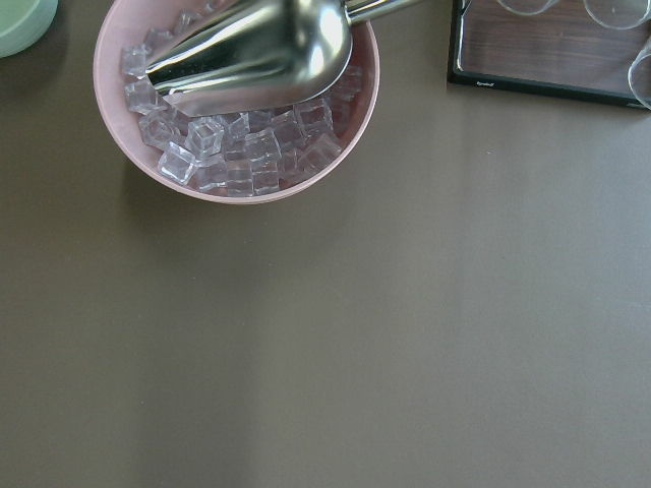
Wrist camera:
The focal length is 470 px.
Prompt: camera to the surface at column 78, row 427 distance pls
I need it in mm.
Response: 376 millimeters.

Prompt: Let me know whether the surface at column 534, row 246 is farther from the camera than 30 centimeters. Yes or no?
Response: Yes.

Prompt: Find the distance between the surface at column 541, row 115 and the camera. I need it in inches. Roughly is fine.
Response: 17 inches.

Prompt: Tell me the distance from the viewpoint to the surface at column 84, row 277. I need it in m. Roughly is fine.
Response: 0.39 meters.

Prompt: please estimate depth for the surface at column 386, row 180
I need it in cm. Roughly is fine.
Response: 42 centimeters.

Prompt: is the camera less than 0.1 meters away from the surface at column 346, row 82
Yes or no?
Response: No.

